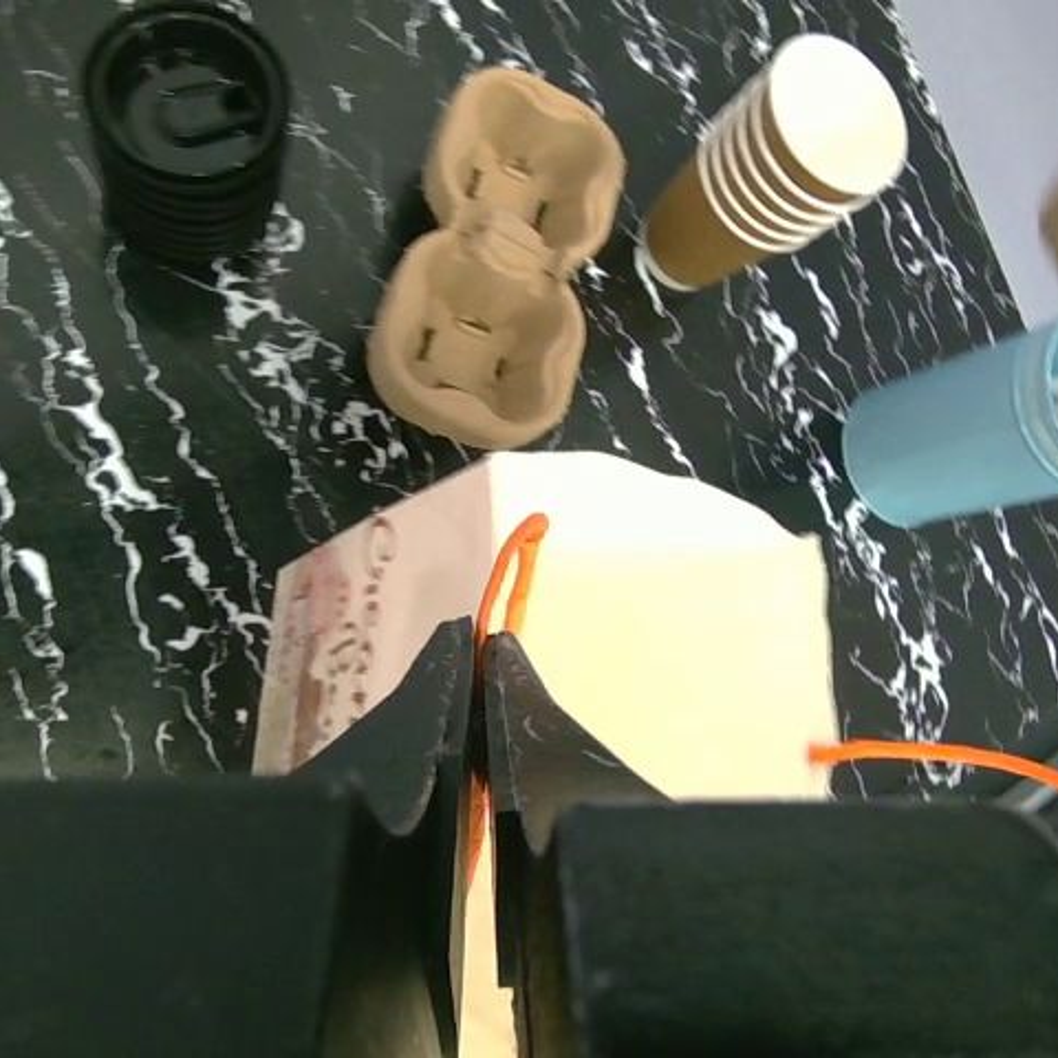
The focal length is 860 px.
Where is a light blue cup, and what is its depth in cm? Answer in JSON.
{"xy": [966, 419], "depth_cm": 52.8}
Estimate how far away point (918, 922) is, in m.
0.03
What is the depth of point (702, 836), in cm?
3.3
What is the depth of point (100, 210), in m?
0.45
